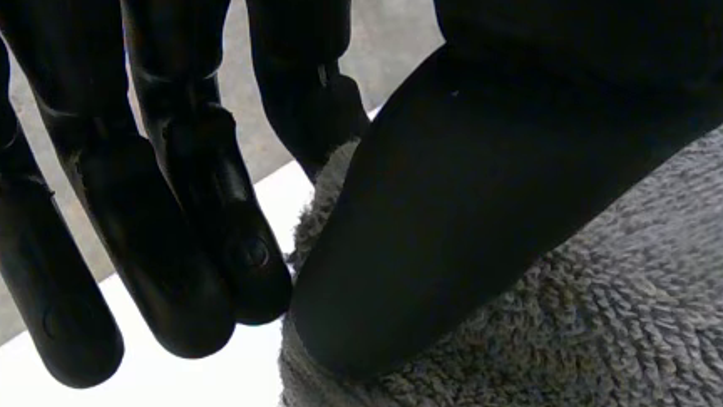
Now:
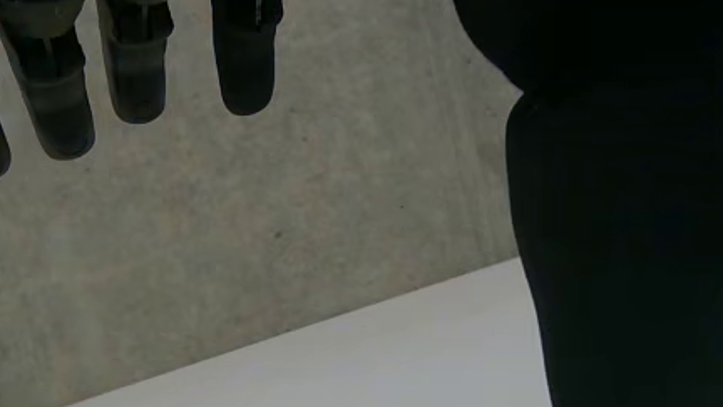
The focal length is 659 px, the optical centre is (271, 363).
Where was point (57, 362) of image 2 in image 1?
out of view
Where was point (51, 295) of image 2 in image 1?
out of view
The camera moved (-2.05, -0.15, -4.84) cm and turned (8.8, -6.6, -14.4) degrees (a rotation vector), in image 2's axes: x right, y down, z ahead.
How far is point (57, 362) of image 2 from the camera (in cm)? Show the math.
In image 1: out of view, so can't triangulate
Depth by eye ~ 69.4 cm
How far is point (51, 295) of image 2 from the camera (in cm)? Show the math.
In image 1: out of view, so can't triangulate
Depth by eye ~ 67.5 cm
